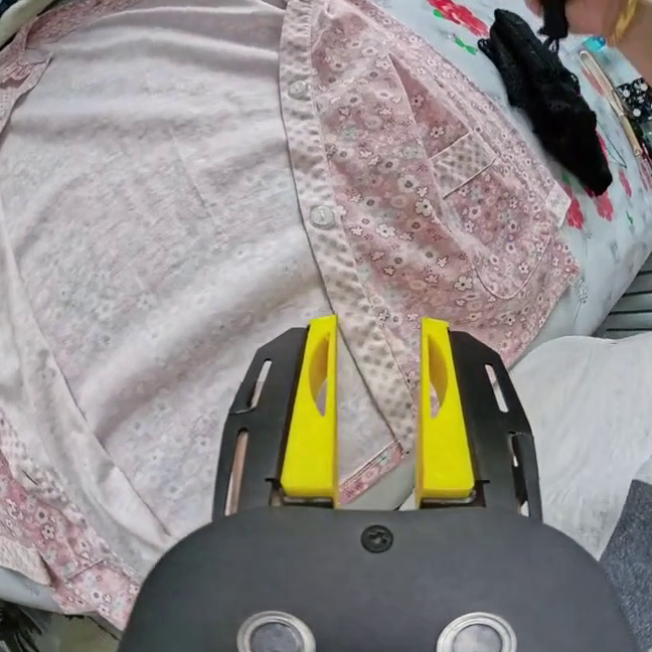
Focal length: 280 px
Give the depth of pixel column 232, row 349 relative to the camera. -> About 12.1 cm.
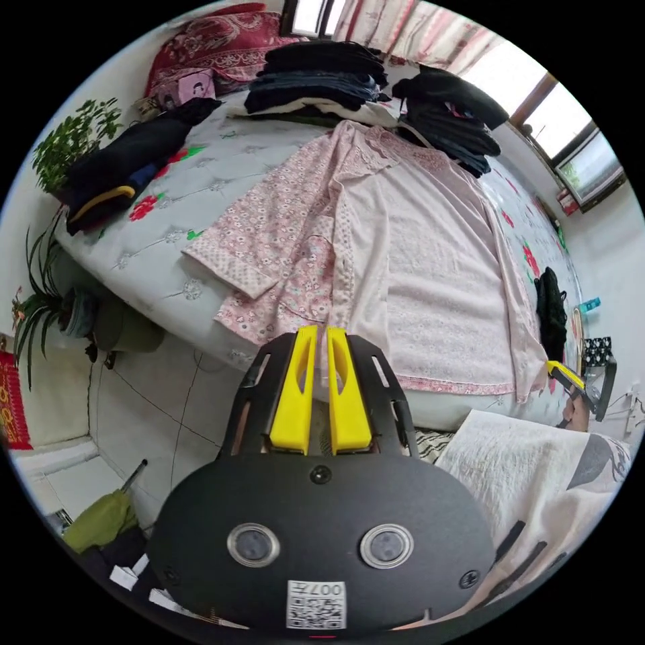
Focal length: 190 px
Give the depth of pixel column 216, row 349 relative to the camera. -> About 21.7 cm.
